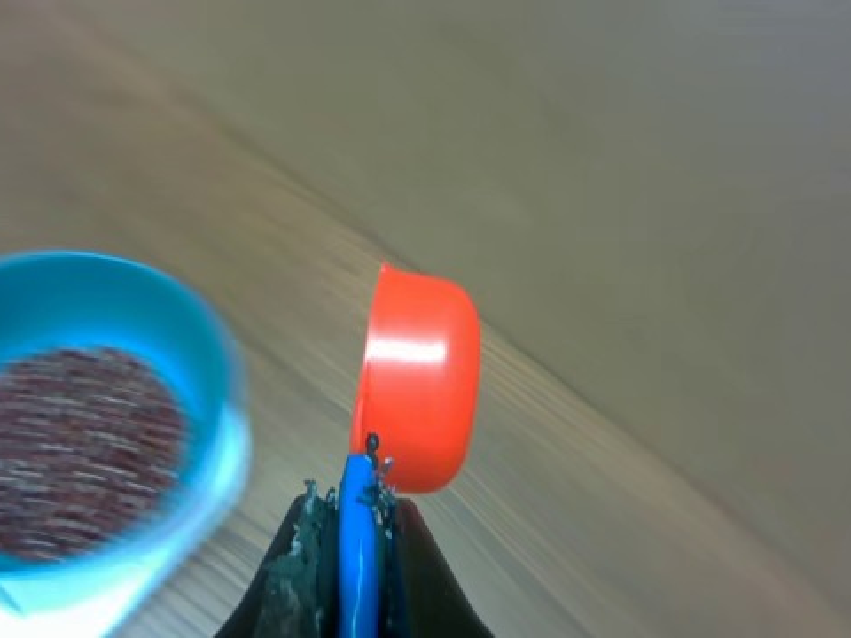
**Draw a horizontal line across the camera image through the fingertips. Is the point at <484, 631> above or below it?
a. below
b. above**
a. below

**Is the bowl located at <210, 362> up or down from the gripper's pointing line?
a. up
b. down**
b. down

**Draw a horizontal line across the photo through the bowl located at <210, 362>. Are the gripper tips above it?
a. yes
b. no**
b. no

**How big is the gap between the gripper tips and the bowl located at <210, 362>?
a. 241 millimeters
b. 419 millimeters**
a. 241 millimeters

